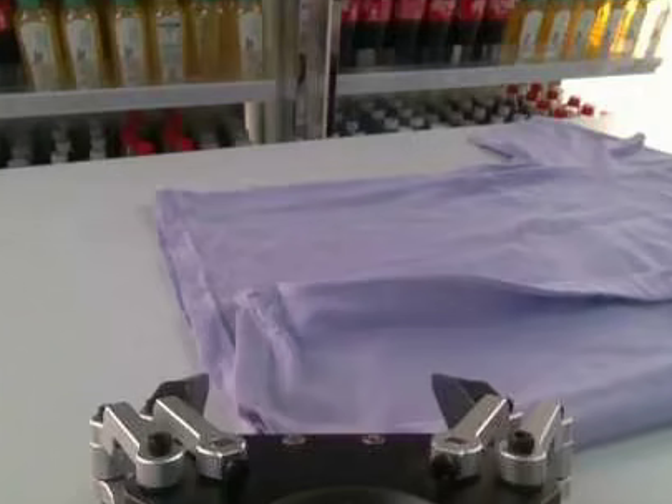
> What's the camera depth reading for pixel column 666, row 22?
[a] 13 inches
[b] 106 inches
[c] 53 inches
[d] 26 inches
[c]
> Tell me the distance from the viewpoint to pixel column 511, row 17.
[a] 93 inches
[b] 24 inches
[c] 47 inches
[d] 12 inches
[c]
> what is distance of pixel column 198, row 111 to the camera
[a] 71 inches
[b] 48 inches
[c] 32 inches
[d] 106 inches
[b]
